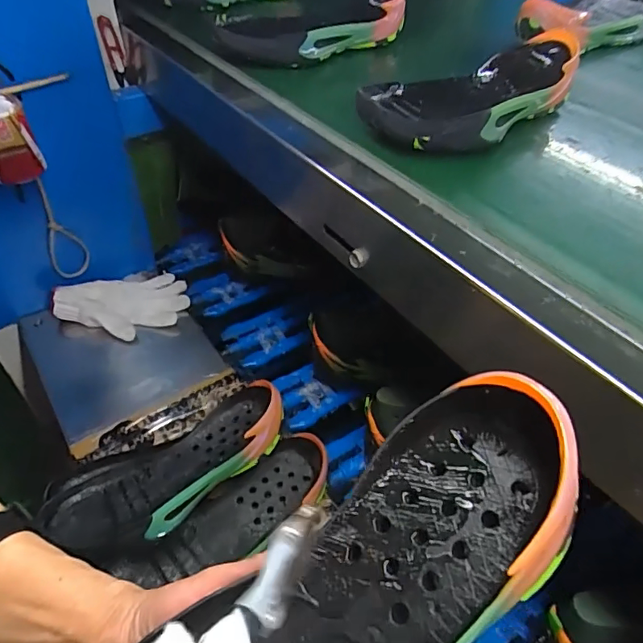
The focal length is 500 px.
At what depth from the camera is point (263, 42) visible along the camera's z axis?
57.5 cm

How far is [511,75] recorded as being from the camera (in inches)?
21.58

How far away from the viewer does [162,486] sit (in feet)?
1.849

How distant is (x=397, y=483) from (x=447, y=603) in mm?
56

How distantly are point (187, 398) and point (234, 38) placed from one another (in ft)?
1.524

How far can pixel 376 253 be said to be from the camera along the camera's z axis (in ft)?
1.935

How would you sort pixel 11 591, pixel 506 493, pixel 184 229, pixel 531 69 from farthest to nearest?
pixel 184 229
pixel 531 69
pixel 11 591
pixel 506 493

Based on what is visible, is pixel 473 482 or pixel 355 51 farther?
pixel 355 51

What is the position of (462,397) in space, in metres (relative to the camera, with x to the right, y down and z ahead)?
(0.069, 0.037, 0.245)

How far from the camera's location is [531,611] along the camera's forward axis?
54.5 cm

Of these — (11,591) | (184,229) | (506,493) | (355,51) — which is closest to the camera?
(506,493)

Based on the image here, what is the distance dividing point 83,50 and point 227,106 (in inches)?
10.55

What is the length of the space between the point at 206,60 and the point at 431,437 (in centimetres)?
54.5

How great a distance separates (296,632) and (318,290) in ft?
2.238

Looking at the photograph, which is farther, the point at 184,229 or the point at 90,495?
the point at 184,229

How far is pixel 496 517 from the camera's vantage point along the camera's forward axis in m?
0.231

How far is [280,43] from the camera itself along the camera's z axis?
578 millimetres

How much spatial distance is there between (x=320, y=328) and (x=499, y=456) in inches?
18.92

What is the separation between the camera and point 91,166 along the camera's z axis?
773 millimetres

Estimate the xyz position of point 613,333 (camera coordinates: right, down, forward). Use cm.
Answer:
(17.4, 0.7, 30.0)

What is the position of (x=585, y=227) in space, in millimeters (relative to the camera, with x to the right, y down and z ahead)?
(197, -70, 376)

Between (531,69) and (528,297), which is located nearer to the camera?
(528,297)

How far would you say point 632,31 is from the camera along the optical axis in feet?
2.285
